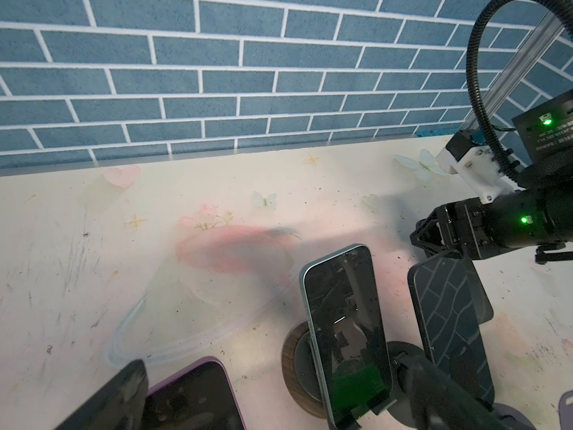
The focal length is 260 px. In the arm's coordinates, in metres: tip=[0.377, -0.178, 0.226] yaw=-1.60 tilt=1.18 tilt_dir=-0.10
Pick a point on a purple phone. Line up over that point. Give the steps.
Purple phone: pixel (189, 401)
Spot straight below the gripper: (245, 411)
Gap right in the image ~ -0.035 m
Gap up in the image ~ 0.003 m
Image right, in the arm's axes = (cos(yaw), sin(yaw)) = (cos(-1.60), sin(-1.60)) = (-0.029, -1.000)
Image up, in the arm's axes = (-sin(yaw), cos(yaw)) = (1.000, -0.029)
Move = gap right * image right + gap up * image up = -0.035 * (-0.029, -1.000) + 0.003 * (1.000, -0.029) = (0.004, 0.035) m
Goal = tip + move = (0.377, -0.178) + (0.004, 0.035) = (0.381, -0.143) m
Distance to move = sqrt(0.004**2 + 0.035**2) = 0.035 m
Lined up before the move (within 0.02 m)? 0.035 >= 0.02, so no
